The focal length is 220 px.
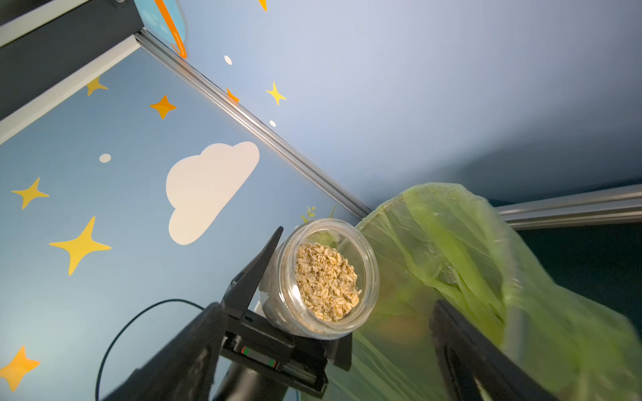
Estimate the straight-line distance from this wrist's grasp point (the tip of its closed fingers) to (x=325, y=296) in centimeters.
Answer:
7.2

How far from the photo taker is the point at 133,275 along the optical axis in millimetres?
503

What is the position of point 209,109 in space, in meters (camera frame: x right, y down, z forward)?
(-0.317, -0.212, 0.641)

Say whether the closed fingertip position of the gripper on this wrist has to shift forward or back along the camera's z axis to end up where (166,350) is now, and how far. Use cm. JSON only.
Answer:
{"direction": "back", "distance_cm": 2.7}

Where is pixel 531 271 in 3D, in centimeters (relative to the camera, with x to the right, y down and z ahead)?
(14.1, 5.2, 15.1)

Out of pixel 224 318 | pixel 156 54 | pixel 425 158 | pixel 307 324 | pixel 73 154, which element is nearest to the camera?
pixel 224 318

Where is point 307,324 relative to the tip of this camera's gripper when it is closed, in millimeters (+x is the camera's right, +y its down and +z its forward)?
(-10, 33, 53)

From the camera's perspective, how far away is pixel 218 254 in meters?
0.57

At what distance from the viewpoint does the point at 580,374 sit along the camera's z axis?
129 mm

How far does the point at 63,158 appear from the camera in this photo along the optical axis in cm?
49.9

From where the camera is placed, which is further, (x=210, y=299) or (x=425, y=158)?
(x=210, y=299)

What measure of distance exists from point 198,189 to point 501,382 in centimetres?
64.6

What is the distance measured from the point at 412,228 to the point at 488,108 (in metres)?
0.19

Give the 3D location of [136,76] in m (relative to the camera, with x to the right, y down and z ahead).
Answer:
(-0.485, -0.277, 0.591)

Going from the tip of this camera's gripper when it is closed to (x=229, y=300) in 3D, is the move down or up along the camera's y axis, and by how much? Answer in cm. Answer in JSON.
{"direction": "down", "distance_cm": 2.9}

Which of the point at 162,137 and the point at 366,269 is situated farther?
the point at 162,137

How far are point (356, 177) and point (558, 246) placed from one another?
1.323 feet

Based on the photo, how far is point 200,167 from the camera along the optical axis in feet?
1.97

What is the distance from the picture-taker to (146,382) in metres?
0.06

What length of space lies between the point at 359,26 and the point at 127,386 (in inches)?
15.47

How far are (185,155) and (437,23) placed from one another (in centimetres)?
60.3

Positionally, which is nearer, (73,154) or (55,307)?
(55,307)

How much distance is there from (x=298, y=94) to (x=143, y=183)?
0.43 meters

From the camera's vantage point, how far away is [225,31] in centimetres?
46.8

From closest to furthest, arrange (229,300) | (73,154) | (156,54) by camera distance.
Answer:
1. (229,300)
2. (73,154)
3. (156,54)

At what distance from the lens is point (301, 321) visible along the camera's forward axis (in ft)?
0.49

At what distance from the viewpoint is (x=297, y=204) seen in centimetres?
68.2
